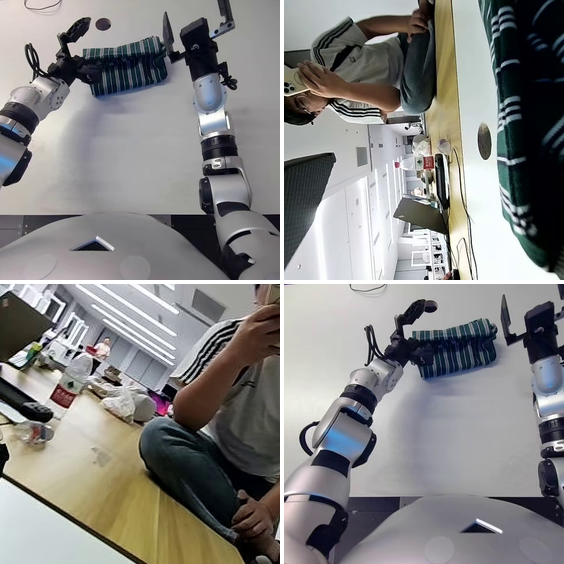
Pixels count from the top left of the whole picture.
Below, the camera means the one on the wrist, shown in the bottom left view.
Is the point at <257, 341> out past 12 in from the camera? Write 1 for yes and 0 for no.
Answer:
1
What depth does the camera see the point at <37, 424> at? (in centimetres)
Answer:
roughly 58.7 cm
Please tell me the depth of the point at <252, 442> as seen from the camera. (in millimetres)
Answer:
roughly 934 mm
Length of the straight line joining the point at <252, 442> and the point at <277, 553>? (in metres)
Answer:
roughly 0.333 m
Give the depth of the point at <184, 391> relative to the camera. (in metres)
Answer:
roughly 0.826 m
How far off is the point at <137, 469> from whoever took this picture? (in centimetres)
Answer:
roughly 84.6 cm
